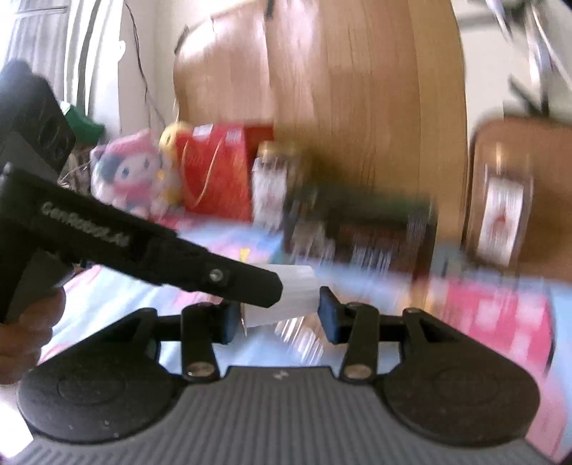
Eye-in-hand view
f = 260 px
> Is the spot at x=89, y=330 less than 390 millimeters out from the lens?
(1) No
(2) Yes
2
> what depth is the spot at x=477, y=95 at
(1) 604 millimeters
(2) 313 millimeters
2
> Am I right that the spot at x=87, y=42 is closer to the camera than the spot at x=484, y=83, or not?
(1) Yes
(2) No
2
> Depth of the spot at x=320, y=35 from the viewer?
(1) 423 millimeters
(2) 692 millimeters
1
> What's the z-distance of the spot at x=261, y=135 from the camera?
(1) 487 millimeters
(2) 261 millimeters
1
